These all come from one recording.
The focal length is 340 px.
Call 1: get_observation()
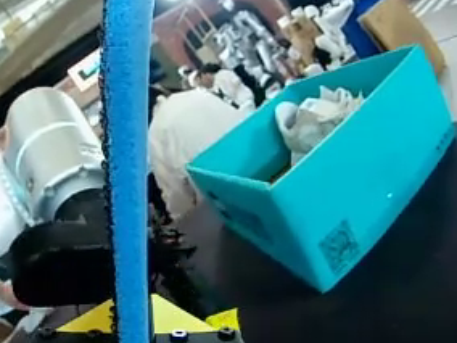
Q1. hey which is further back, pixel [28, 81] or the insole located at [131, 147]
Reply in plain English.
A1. Pixel [28, 81] lies farther out.

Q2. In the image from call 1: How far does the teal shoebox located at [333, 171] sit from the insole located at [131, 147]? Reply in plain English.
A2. roughly 29.8 cm

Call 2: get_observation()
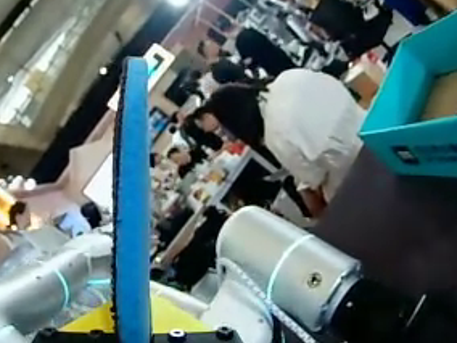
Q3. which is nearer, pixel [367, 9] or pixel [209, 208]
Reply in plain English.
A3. Pixel [209, 208] is closest.

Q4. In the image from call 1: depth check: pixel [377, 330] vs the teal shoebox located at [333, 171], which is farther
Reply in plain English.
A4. The teal shoebox located at [333, 171] is the farther one.

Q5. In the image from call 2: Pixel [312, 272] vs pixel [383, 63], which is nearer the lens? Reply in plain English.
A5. That's pixel [312, 272].

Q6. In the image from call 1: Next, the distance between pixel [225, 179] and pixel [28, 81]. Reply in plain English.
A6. roughly 720.5 cm

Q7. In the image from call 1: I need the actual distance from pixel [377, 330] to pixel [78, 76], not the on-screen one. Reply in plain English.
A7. It's about 712.9 cm.

